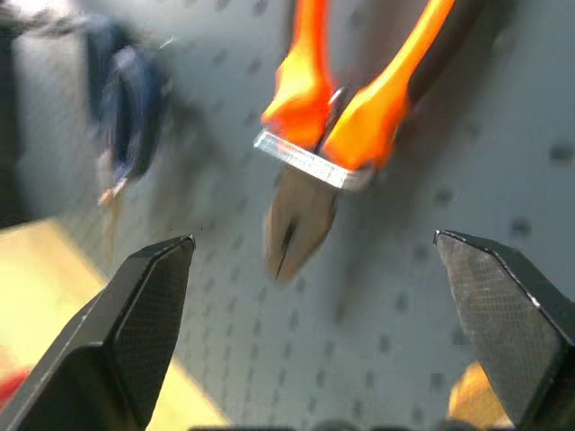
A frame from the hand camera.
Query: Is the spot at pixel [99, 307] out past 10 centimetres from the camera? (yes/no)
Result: no
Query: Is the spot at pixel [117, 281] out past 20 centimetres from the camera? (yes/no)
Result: no
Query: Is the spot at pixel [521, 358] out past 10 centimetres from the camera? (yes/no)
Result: no
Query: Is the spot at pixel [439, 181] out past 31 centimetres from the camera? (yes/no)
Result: no
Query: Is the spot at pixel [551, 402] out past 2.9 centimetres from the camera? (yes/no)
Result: yes
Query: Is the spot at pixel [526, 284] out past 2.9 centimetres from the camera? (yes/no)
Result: yes
